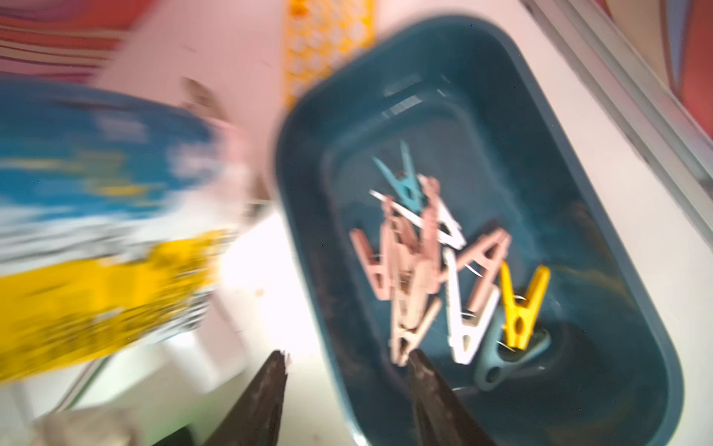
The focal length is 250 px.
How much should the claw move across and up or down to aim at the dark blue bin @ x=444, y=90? 7.9 cm to the right, 8.7 cm up
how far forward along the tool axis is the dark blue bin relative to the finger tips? ~16.4 cm
